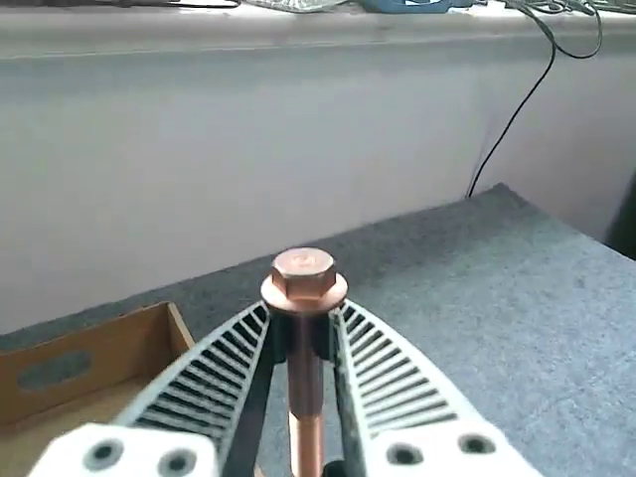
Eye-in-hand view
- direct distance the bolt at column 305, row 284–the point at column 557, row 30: 65.8 centimetres
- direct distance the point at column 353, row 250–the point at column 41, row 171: 33.6 centimetres
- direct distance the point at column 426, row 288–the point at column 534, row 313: 11.4 centimetres
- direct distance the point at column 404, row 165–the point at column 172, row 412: 54.6 centimetres
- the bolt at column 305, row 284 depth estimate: 11.0 centimetres
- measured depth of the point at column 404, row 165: 59.2 centimetres
